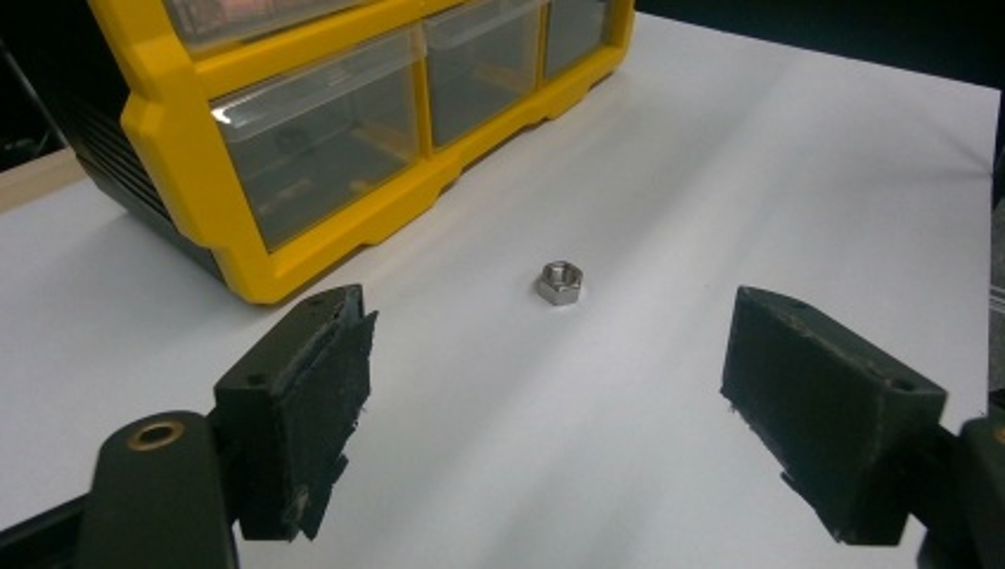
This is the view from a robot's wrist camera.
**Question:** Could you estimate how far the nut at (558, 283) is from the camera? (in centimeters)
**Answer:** I'd estimate 27.2 cm.

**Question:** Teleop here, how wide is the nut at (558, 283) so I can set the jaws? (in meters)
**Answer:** I'd estimate 0.023 m.

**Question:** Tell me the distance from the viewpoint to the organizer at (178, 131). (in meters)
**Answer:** Estimated at 0.181 m.

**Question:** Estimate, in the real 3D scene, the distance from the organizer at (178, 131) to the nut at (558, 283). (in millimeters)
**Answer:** My estimate is 179 mm.

